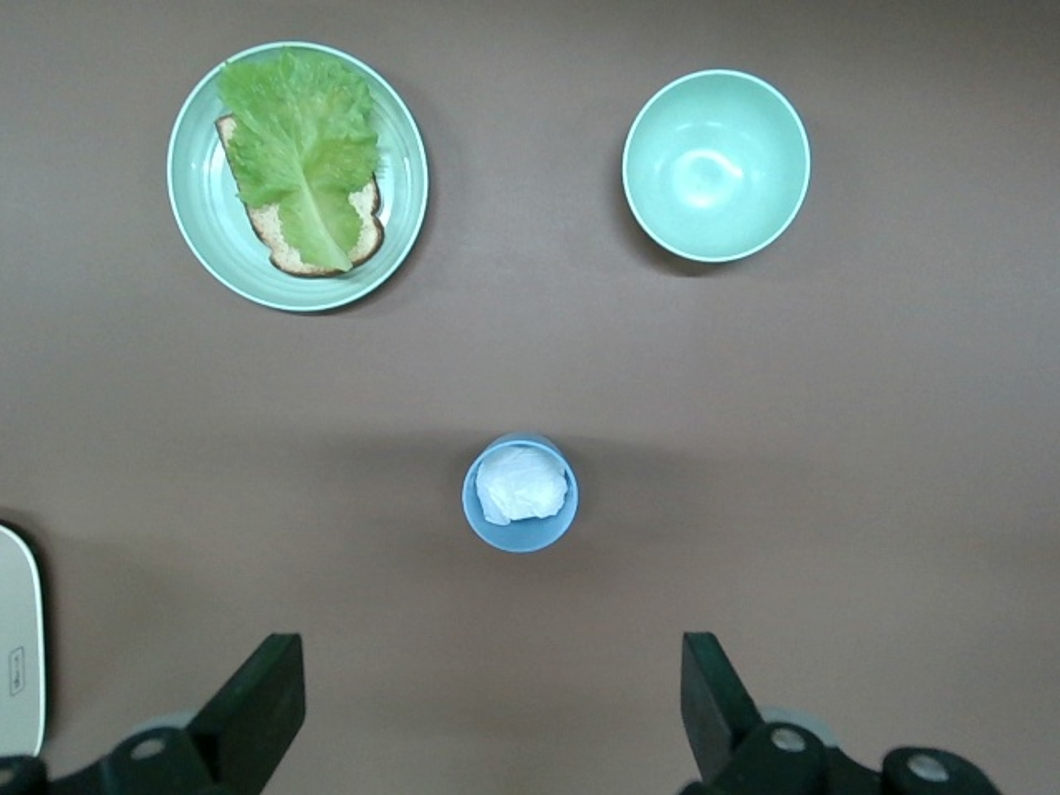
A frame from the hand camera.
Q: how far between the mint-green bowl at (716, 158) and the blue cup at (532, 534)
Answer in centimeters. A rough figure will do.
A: 32
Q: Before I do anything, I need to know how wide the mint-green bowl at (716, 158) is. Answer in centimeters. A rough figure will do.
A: 13
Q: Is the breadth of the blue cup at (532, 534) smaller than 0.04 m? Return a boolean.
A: False
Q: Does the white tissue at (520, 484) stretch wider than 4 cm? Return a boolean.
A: True
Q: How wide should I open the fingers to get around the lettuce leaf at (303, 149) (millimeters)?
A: 111
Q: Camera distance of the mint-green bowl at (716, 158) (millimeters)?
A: 495
